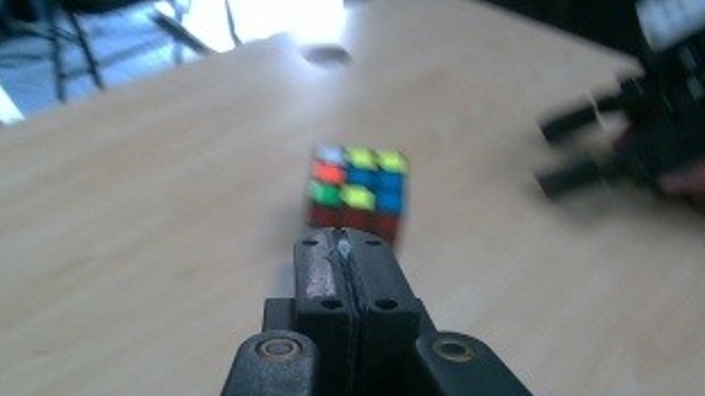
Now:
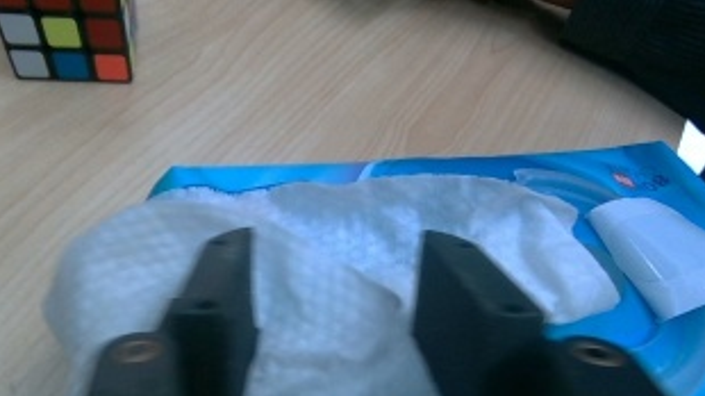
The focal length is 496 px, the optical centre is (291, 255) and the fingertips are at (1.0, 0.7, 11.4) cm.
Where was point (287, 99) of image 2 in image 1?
[520, 300]
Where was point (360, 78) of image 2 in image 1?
[587, 286]
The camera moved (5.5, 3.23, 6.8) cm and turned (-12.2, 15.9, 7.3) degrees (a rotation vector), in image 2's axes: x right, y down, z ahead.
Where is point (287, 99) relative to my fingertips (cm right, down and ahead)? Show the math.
Match in image 1: (520, 300)
Lens distortion: small
Corrected for the turn = (520, 300) rotated by (12.2, -15.9, -7.3) degrees = (367, 175)
Shift in x = 367 - 287 = 80 px
Pixels from centre = 367 - 291 = 76 px
Depth = (focal length × move right - pixels from centre × move ahead) / shift = (496 × 5.5 - 76 × 6.8) / 80 = (2728 - 516.8) / 80 = 2211.2 / 80 = 27.6 cm
Right of the camera = (x - centre x) × depth / focal length = (287 - 291) × 27.6 / 496 = -0.2 cm
Down from the camera = (y - centre y) × depth / focal length = (99 - 255) × 27.6 / 496 = -8.7 cm
From the fingertips = (right, down, depth) - fingertips = (-0.2, -8.7, 27.6) - (1.0, 0.7, 11.4) = (-1.2, -9.4, 16.2) cm
Between the fingers? no
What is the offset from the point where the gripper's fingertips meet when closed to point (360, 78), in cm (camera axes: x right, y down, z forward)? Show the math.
Match in image 1: (587, 286)
Lens distortion: small
Corrected for the turn = (587, 286) rotated by (12.2, -15.9, -7.3) degrees = (421, 156)
Shift in y = 156 - 78 = 78 px
Pixels from centre = 156 - 255 = -99 px
Depth = (focal length × move down - pixels from centre × move ahead) / shift = (496 × 3.23 - (-99) × 6.8) / 78 = (1602.08 - (-673.2)) / 78 = 2275.28 / 78 = 29.2 cm
Right of the camera = (x - centre x) × depth / focal length = (360 - 291) × 29.2 / 496 = 4.1 cm
Down from the camera = (y - centre y) × depth / focal length = (78 - 255) × 29.2 / 496 = -10.4 cm
From the fingertips = (right, down, depth) - fingertips = (4.1, -10.4, 29.2) - (1.0, 0.7, 11.4) = (3.1, -11.1, 17.8) cm
Between the fingers? no
